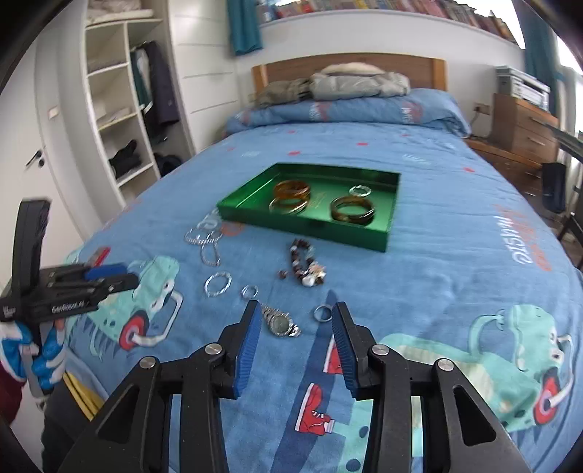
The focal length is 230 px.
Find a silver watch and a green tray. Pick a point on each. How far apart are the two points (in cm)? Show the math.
Silver watch: at (280, 320), depth ≈ 22.1 cm
Green tray: at (302, 227), depth ≈ 32.3 cm
Offset in the image plane ≈ 10.7 cm
Depth offset = 32.3 - 22.1 = 10.2 cm
Straight-line distance = √(offset in the image plane² + depth offset²) = √(10.7² + 10.2²) = 14.8 cm
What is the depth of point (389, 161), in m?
0.566
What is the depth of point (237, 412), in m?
0.158
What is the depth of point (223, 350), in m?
0.075
